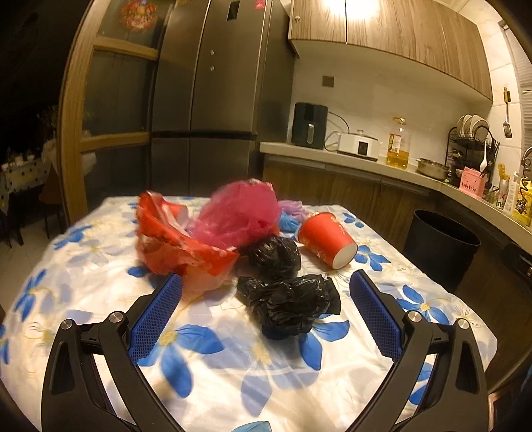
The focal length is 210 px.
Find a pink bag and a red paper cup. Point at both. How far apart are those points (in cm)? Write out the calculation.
Pink bag: pixel (239, 212), depth ≈ 25.3 cm
Red paper cup: pixel (328, 239), depth ≈ 29.9 cm
Difference across the image ≈ 13.2 cm
Depth difference = 29.9 - 25.3 = 4.6 cm
Total distance = sqrt(difference across the image^2 + depth difference^2) = sqrt(13.2^2 + 4.6^2) = 14.0 cm
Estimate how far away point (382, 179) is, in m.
0.881
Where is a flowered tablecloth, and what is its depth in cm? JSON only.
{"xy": [232, 358], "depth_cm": 15.4}
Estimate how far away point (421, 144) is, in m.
1.154
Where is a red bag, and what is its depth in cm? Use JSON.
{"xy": [176, 239], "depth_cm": 19.0}
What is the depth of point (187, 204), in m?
0.512
